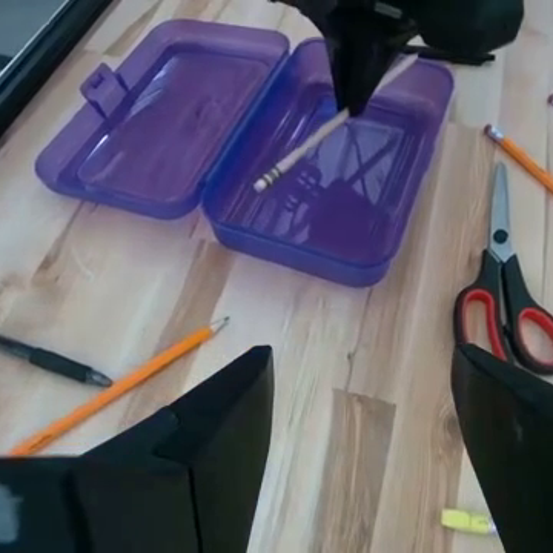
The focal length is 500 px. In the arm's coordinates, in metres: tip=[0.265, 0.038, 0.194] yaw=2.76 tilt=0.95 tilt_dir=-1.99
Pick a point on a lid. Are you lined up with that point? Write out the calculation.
Lid: at (160, 106)
Where the gripper would land if lowered vertically: (320, 519)
Gap right in the image ~ -0.143 m
Gap up in the image ~ 0.324 m
Image right, in the arm's axes = (cos(yaw), sin(yaw)) = (cos(2.76), sin(2.76)) = (-0.928, 0.372)
Image up, in the arm's axes = (-sin(yaw), cos(yaw)) = (-0.372, -0.928)
Move = gap right * image right + gap up * image up = -0.143 * (-0.928, 0.372) + 0.324 * (-0.372, -0.928) = (0.012, -0.354) m
Goal = tip + move = (0.265, 0.038) + (0.012, -0.354) = (0.277, -0.316) m
Distance to move = sqrt(0.012**2 + (-0.354)**2) = 0.354 m
Lined up (within 0.02 m)? 0.354 >= 0.02, so no
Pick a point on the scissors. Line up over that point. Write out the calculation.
Scissors: at (509, 300)
Where the gripper would land if lowered vertically: (320, 519)
Gap right in the image ~ 0.128 m
Gap up in the image ~ 0.137 m
Image right, in the arm's axes = (cos(yaw), sin(yaw)) = (cos(2.76), sin(2.76)) = (-0.928, 0.372)
Image up, in the arm's axes = (-sin(yaw), cos(yaw)) = (-0.372, -0.928)
Move = gap right * image right + gap up * image up = 0.128 * (-0.928, 0.372) + 0.137 * (-0.372, -0.928) = (-0.170, -0.080) m
Goal = tip + move = (0.265, 0.038) + (-0.170, -0.080) = (0.095, -0.042) m
Distance to move = sqrt((-0.170)**2 + (-0.080)**2) = 0.188 m
Lined up already (within 0.02 m)? 0.188 >= 0.02, so no
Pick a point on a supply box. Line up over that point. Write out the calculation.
Supply box: at (335, 231)
Where the gripper would land if lowered vertically: (320, 519)
Gap right in the image ~ 0.009 m
Gap up in the image ~ 0.194 m
Image right, in the arm's axes = (cos(yaw), sin(yaw)) = (cos(2.76), sin(2.76)) = (-0.928, 0.372)
Image up, in the arm's axes = (-sin(yaw), cos(yaw)) = (-0.372, -0.928)
Move = gap right * image right + gap up * image up = 0.009 * (-0.928, 0.372) + 0.194 * (-0.372, -0.928) = (-0.081, -0.177) m
Goal = tip + move = (0.265, 0.038) + (-0.081, -0.177) = (0.184, -0.139) m
Distance to move = sqrt((-0.081)**2 + (-0.177)**2) = 0.195 m
Lined up already (within 0.02 m)? 0.195 >= 0.02, so no
